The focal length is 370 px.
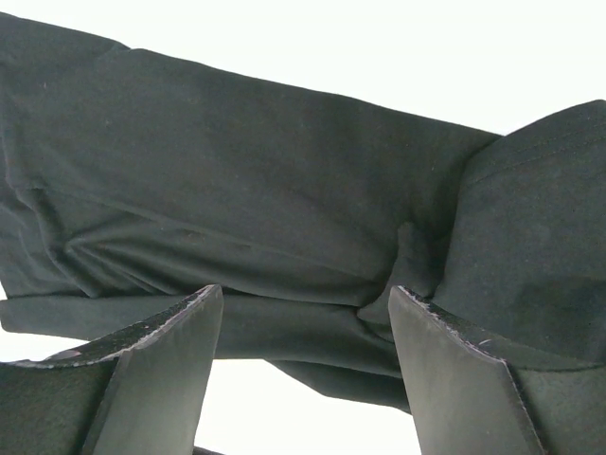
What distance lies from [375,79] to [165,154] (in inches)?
5.88

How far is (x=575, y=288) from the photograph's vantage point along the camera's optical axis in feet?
0.663

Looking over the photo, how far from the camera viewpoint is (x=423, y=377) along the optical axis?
106 millimetres

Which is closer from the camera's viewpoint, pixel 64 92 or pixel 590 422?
pixel 590 422

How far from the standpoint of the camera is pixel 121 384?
6.9 cm

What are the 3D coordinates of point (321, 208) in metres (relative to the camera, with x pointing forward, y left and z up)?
(0.241, -0.008, 0.008)

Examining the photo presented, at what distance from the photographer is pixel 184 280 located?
299 millimetres

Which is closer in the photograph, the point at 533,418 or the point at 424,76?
the point at 533,418

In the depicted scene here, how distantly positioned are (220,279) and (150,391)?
208 millimetres

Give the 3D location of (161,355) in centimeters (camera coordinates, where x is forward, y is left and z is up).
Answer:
(8.6, 3.5, -3.2)

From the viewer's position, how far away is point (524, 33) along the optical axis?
0.616 feet

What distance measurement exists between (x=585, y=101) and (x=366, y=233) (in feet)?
0.443

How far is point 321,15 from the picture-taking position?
0.212 metres

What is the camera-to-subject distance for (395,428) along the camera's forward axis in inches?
14.21

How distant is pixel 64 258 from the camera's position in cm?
32.1

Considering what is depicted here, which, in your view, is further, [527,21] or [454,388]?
[527,21]

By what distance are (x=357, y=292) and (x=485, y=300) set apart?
0.283 ft

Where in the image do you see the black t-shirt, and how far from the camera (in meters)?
[265,191], 0.247 meters
